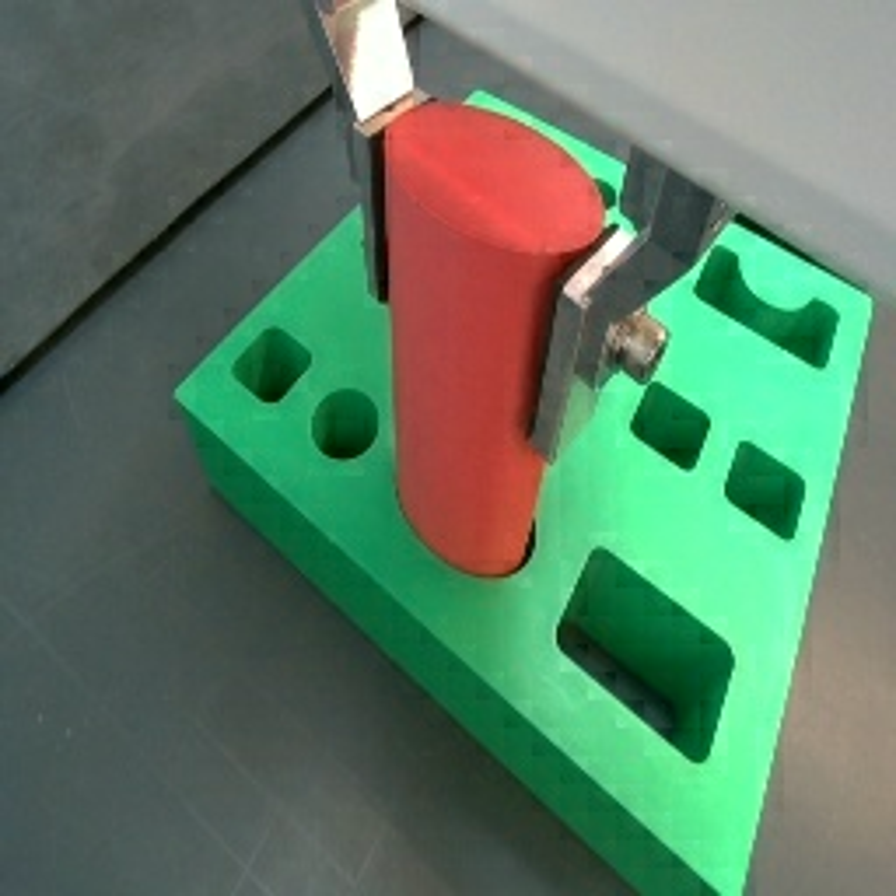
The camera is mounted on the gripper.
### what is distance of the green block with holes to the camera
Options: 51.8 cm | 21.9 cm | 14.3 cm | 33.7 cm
21.9 cm

